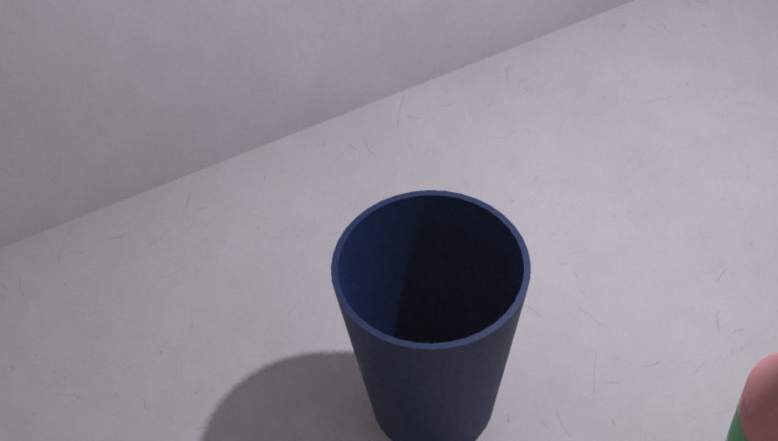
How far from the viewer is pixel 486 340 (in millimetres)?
519

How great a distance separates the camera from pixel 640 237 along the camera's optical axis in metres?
0.690

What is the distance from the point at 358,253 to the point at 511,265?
2.79 inches

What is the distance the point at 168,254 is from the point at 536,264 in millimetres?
208

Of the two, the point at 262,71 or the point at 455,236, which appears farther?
the point at 262,71

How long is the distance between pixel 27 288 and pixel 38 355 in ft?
0.153

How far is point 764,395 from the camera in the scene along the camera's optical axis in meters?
0.495

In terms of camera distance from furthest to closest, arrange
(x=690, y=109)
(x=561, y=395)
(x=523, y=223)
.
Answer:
(x=690, y=109)
(x=523, y=223)
(x=561, y=395)

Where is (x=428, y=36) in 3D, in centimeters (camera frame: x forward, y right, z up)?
(74.8, 2.4, 11.3)

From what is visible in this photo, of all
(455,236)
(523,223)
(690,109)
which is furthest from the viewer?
(690,109)

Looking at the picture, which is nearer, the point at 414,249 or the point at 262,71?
the point at 414,249

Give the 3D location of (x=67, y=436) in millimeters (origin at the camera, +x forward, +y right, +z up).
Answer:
(622, -164, -110)

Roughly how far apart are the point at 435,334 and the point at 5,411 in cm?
22.6

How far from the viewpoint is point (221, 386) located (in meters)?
0.637

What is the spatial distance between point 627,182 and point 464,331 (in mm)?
159

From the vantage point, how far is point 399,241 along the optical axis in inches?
22.91

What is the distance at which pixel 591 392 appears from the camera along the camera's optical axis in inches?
24.67

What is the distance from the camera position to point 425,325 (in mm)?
627

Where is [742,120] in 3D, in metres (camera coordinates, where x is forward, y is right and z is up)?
(0.744, 0.215, 0.061)

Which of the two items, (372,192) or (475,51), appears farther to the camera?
(475,51)

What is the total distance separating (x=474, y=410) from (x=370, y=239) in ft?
0.311

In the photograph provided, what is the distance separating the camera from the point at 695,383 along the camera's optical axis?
62.8cm

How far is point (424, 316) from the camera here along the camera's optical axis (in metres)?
0.623
